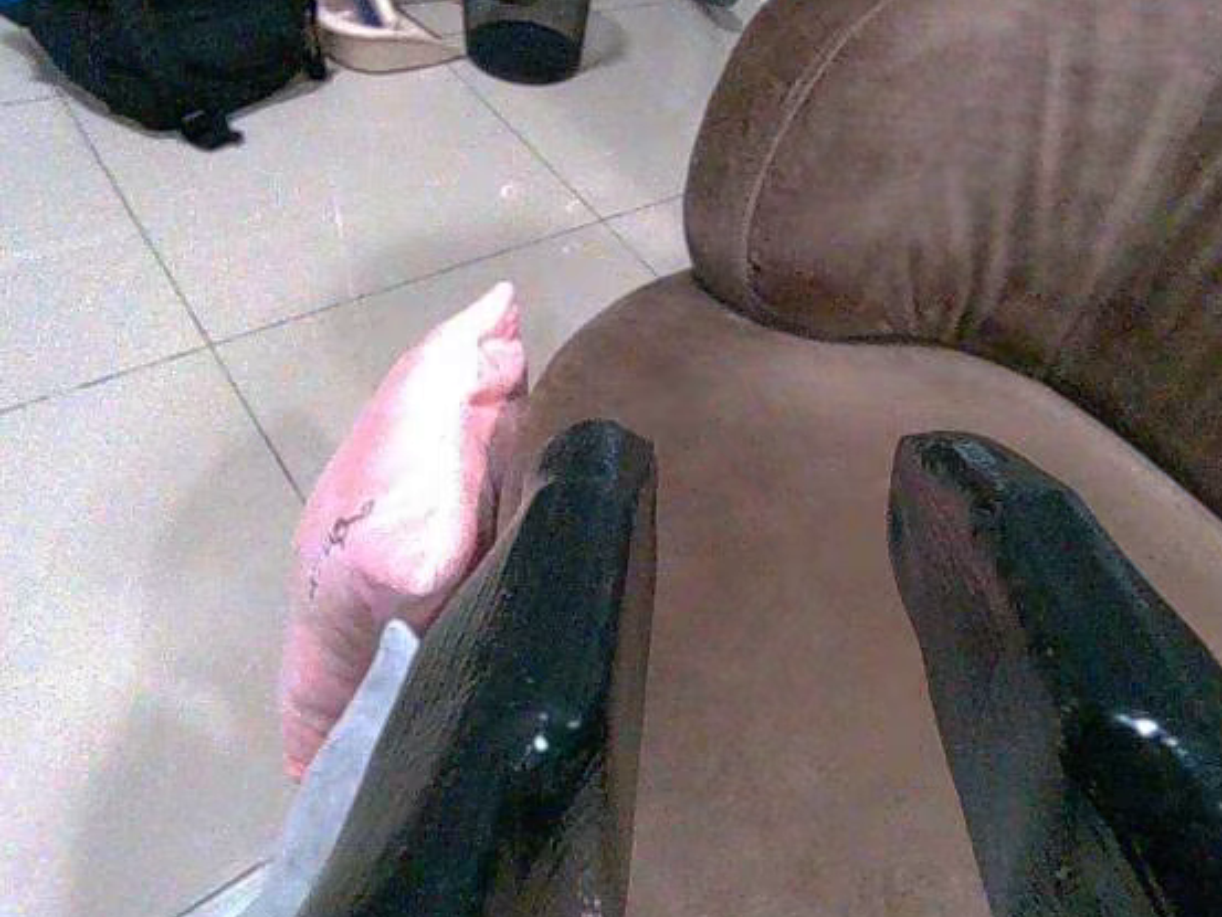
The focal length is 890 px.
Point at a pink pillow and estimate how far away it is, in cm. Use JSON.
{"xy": [401, 511], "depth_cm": 53.7}
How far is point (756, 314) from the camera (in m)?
0.657
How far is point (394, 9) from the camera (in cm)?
138.5
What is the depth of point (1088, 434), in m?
0.664
